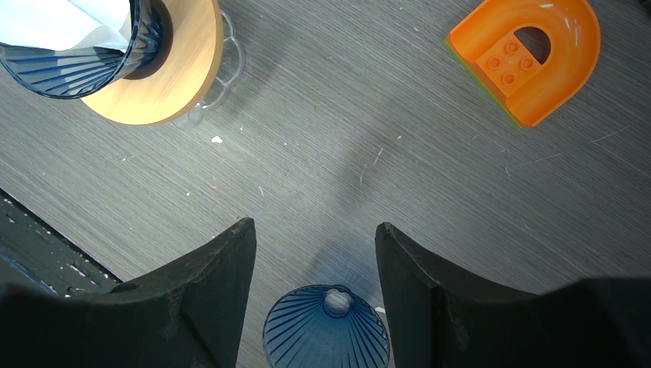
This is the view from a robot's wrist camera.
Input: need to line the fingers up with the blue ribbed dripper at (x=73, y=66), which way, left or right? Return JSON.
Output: {"value": "left"}
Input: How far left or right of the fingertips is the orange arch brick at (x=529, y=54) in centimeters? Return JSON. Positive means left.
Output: {"left_cm": -15.6}
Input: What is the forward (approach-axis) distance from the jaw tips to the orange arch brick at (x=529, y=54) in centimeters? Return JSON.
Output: {"value_cm": 14.6}
